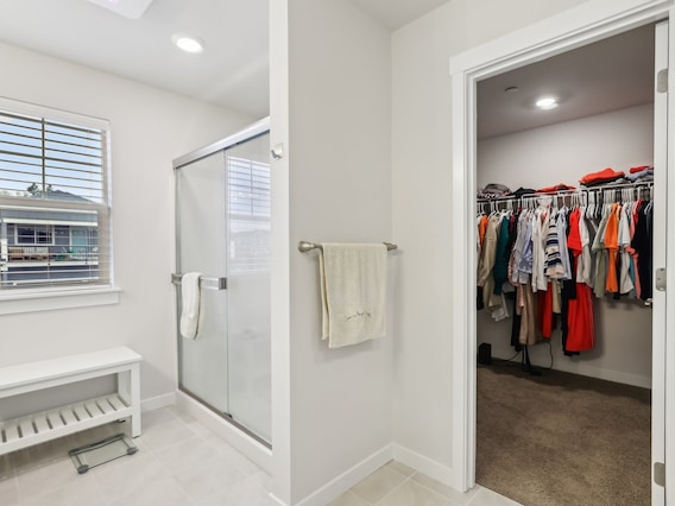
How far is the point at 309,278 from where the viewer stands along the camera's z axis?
1.68 m

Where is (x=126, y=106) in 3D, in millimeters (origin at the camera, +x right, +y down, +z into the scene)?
(-1514, -1052, 2550)

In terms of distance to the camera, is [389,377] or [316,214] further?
[389,377]

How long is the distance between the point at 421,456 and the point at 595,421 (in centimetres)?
150

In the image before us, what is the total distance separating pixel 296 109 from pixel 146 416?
2.36 m

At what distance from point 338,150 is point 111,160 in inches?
68.7

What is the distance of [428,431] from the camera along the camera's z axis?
6.43 feet

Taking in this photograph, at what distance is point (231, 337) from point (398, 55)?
1.95 meters

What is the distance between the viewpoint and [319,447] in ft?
5.59

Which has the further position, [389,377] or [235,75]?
[235,75]

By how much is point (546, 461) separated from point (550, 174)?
269 cm

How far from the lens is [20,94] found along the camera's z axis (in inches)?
83.8

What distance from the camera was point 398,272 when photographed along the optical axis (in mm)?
2085

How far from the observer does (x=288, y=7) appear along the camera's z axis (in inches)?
61.1

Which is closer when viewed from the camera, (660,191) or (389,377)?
(660,191)

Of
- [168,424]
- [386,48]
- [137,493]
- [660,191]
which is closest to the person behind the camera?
[660,191]

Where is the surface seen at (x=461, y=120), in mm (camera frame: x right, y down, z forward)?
(599, -643, 1787)

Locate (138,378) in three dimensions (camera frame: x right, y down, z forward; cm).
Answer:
(-126, 79, 225)

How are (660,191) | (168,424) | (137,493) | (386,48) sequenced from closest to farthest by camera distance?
1. (660,191)
2. (137,493)
3. (386,48)
4. (168,424)

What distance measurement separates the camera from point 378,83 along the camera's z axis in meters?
2.01

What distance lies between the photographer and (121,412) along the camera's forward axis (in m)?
2.20

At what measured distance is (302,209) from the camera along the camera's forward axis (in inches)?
64.3

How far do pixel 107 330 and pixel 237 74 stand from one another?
1997 millimetres
